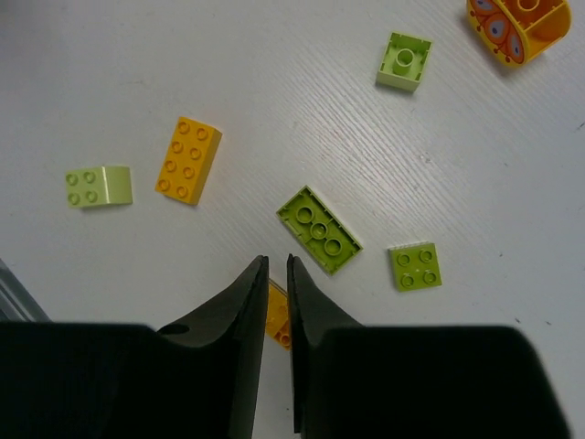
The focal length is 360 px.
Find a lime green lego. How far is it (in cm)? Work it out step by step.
Pixel: (305, 215)
Opposite edges: (291, 199), (346, 261)
Apparent span = √((346 - 291)² + (261 - 199)²) = 83 px
Physical span ≈ 6.3 cm
Depth = focal length × physical span / apparent span = 360 × 6.3 / 83 = 27.3 cm
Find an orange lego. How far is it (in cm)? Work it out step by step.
Pixel: (196, 139)
Opposite edges: (175, 198), (201, 124)
Apparent span = √((201 - 175)² + (198 - 124)²) = 78 px
Physical span ≈ 6.1 cm
Depth = focal length × physical span / apparent span = 360 × 6.1 / 78 = 28.2 cm
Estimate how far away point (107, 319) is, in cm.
31.5
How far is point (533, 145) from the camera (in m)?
0.268
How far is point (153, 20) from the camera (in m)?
0.305
